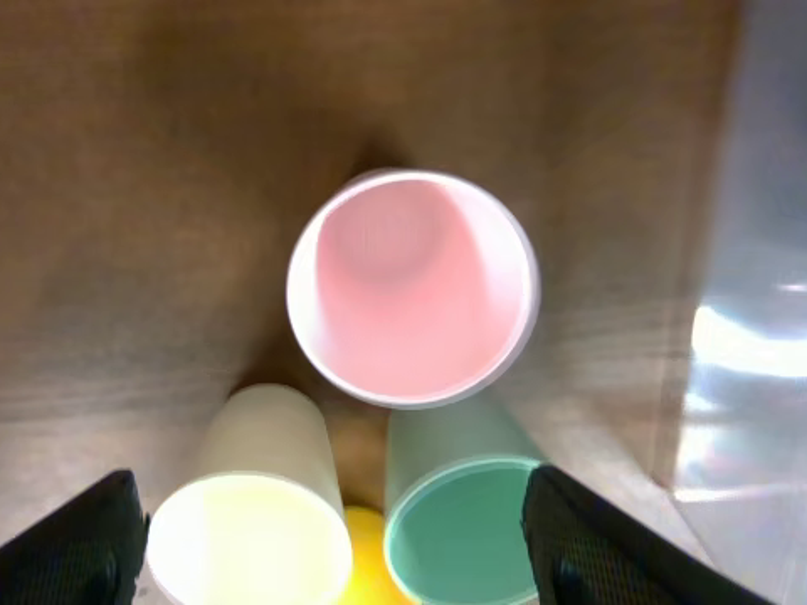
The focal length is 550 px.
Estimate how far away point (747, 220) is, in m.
0.24
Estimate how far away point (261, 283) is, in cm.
25.5
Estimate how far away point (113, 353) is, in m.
0.27
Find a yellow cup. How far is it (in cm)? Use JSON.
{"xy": [369, 580], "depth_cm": 25.3}
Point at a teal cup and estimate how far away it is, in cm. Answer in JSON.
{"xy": [463, 454], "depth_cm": 19.7}
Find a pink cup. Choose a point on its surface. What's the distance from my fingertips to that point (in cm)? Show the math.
Where the fingertips would meet: pixel (335, 496), depth ~ 9.5 cm
Pink cup: pixel (414, 276), depth ~ 24.8 cm
Ahead = object depth - fingertip depth = 24.8 - 9.5 = 15.3 cm
Right of the fingertips ~ 3.4 cm
Down from the fingertips ~ -4.6 cm
Distance = sqrt(ahead**2 + right**2 + down**2) = sqrt(15.3**2 + 3.4**2 + (-4.6)**2) = 16.3 cm
